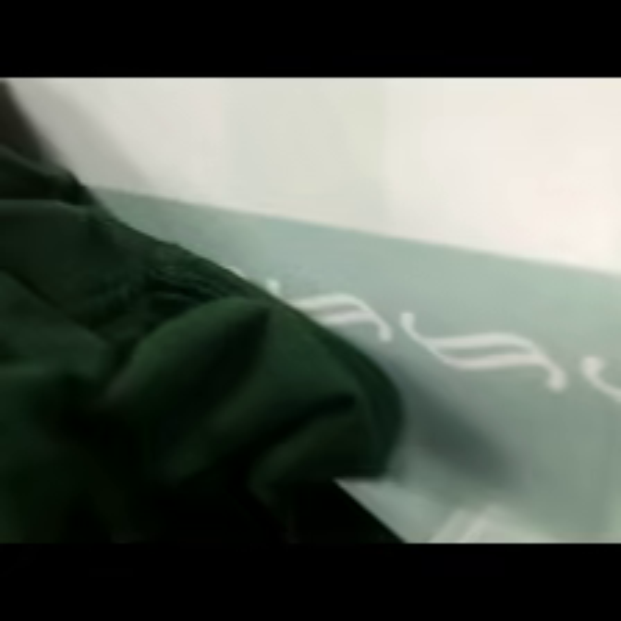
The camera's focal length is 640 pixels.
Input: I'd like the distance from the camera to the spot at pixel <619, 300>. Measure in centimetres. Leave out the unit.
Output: 11.0
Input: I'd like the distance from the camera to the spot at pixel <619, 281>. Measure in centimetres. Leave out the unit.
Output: 10.8
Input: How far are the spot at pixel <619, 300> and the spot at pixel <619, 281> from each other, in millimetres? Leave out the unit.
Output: 4
